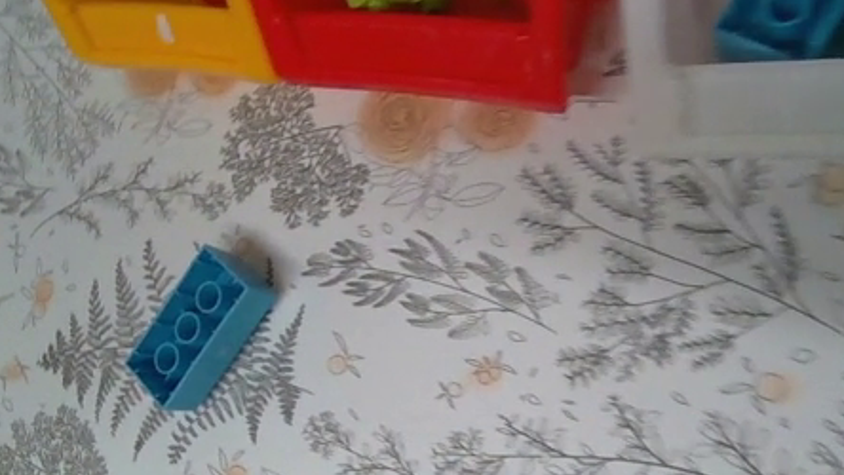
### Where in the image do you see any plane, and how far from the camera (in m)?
The camera can't see the plane from here.

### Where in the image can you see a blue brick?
<202, 327>

